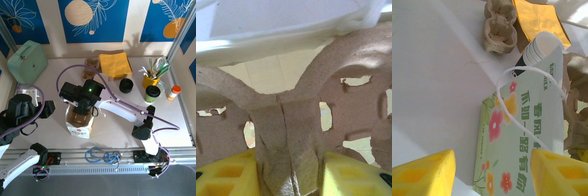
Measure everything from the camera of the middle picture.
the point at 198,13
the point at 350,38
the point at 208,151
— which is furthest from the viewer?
the point at 198,13

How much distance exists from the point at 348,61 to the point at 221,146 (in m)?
0.090

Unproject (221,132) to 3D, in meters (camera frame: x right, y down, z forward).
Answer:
(-0.045, 0.022, 0.099)

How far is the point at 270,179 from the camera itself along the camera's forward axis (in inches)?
2.70

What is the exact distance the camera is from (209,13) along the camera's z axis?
0.270 m

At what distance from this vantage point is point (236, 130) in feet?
0.327

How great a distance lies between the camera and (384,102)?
0.111 m

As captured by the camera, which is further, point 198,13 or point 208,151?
point 198,13

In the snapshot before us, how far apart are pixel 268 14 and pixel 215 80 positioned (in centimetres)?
27.8

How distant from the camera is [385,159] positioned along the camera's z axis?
0.400ft

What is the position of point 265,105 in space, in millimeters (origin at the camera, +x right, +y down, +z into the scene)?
(-12, 3, 66)

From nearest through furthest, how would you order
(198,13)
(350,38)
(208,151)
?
(350,38)
(208,151)
(198,13)

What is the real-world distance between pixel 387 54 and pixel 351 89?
3.7cm

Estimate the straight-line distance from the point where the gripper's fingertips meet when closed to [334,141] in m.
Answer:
0.035

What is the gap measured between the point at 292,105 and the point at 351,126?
2.46 inches

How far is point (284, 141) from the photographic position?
0.227 feet

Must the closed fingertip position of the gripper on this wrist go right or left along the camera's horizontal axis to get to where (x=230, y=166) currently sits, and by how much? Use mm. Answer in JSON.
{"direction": "left", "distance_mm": 27}

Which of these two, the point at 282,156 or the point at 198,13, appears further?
the point at 198,13

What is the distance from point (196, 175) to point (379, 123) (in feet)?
0.379

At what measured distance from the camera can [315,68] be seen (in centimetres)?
6.2

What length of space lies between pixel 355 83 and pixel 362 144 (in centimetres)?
5.0

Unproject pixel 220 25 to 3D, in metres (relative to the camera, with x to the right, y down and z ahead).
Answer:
(-0.130, -0.129, 0.277)

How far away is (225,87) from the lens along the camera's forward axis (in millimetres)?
63

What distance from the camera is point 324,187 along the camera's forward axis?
0.230ft

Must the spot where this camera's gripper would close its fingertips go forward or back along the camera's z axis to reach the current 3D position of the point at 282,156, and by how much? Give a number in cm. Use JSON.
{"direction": "back", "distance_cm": 2.5}

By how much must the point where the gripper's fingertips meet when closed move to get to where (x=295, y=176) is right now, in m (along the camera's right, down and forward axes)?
(0.002, 0.001, -0.025)
